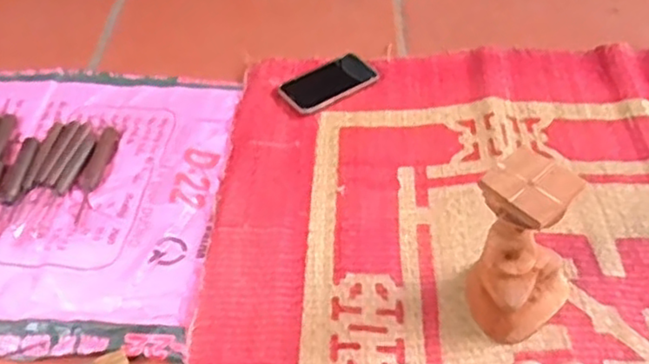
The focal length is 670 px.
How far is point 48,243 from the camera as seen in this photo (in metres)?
0.828

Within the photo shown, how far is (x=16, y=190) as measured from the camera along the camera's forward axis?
88.0 centimetres

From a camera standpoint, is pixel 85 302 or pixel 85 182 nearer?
pixel 85 302

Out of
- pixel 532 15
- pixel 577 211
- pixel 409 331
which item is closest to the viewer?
pixel 409 331

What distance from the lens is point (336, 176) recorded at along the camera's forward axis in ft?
2.894

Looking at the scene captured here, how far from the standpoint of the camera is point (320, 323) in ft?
2.449

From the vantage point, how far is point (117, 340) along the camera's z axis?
733 mm

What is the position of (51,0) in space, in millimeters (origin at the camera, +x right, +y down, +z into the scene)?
(-469, -312, 1144)

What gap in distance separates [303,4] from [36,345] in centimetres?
70.9

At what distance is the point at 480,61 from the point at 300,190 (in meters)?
0.366

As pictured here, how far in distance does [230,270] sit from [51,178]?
29.2 centimetres

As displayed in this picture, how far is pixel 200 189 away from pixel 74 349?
247 mm

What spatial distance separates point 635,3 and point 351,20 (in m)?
0.475

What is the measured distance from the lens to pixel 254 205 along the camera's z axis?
85.5cm

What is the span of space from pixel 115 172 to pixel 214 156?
5.17 inches

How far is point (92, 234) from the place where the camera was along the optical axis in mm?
833

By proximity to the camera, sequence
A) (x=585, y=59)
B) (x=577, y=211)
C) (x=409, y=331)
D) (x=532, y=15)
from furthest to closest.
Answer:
(x=532, y=15), (x=585, y=59), (x=577, y=211), (x=409, y=331)

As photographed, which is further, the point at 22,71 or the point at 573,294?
the point at 22,71

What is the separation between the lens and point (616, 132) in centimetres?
92.6

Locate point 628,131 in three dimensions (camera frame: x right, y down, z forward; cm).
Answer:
(42.2, -7.0, 92.5)

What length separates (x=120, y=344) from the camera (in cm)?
73.2

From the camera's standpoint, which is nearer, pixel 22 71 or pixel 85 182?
pixel 85 182

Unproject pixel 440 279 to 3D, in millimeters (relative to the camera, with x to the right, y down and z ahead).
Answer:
(136, 113, 787)
